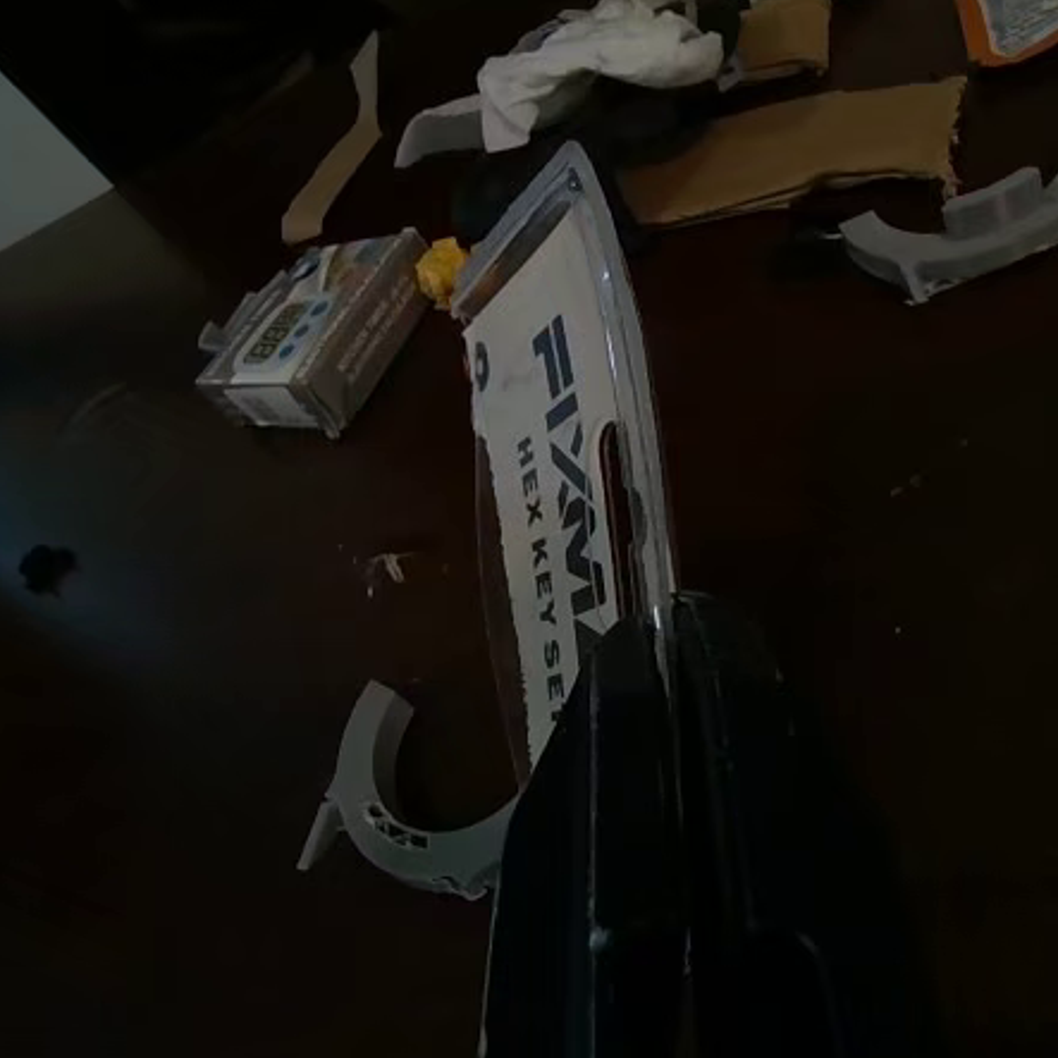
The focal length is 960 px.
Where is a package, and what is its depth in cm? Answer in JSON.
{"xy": [306, 345], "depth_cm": 32.5}
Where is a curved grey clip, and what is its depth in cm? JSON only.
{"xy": [1006, 220], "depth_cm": 22.3}
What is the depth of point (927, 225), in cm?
24.5
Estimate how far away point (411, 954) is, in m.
0.18
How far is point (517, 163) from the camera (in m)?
0.31
